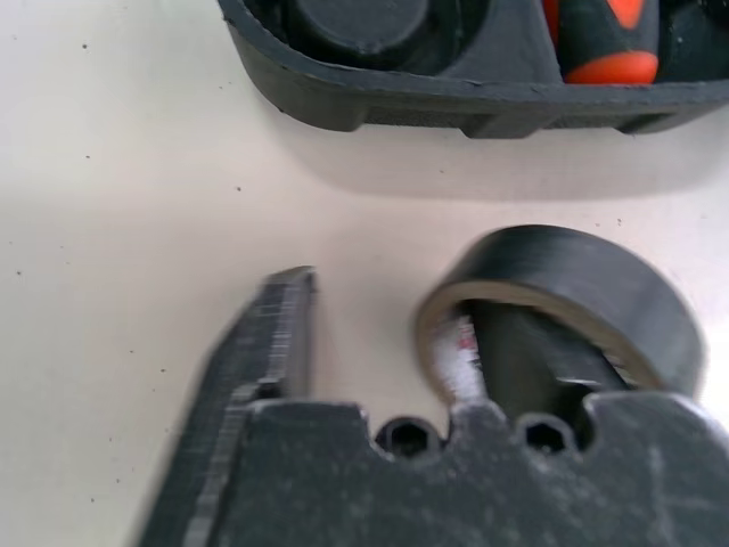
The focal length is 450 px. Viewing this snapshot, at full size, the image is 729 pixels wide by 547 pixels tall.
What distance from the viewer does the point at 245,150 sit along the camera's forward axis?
0.112 metres

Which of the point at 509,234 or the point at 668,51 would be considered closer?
the point at 509,234

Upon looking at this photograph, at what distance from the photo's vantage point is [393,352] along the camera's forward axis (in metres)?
0.108

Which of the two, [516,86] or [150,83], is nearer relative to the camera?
[516,86]

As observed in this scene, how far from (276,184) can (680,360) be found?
0.089m

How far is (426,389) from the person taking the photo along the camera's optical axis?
0.351ft

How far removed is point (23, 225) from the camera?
0.337ft

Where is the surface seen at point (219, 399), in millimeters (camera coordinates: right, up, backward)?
(-19, -18, -62)

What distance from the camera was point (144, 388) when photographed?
0.330 feet

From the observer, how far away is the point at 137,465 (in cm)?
9.8

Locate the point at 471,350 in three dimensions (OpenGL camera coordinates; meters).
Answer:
(0.024, -0.017, -0.096)

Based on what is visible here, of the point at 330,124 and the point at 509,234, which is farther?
the point at 330,124

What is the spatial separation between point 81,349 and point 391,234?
7.6 cm

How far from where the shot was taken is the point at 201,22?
4.55 inches

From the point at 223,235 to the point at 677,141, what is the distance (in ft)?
0.419

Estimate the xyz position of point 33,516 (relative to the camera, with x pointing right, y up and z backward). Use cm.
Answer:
(-6.9, -5.2, -9.4)

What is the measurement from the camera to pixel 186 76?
0.371ft

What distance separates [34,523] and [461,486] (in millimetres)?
95

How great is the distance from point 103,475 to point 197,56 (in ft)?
0.333

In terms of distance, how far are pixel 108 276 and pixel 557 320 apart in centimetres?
9.5

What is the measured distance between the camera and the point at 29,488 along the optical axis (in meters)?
0.094
